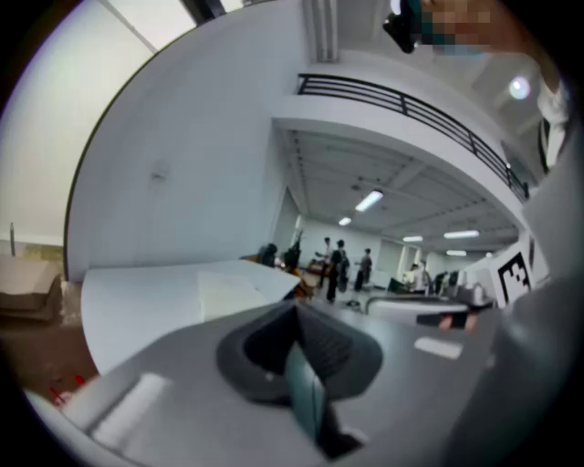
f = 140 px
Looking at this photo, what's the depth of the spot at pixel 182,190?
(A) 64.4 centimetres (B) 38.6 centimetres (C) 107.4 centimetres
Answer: A
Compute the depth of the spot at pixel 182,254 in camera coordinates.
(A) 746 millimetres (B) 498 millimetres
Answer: A
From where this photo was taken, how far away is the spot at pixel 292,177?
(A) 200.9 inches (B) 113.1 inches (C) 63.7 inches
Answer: B
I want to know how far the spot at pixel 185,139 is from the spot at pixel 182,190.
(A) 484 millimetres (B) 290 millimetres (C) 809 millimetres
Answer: B
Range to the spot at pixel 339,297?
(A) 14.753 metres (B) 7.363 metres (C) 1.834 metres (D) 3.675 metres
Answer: D
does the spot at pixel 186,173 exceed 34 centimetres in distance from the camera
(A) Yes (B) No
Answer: A
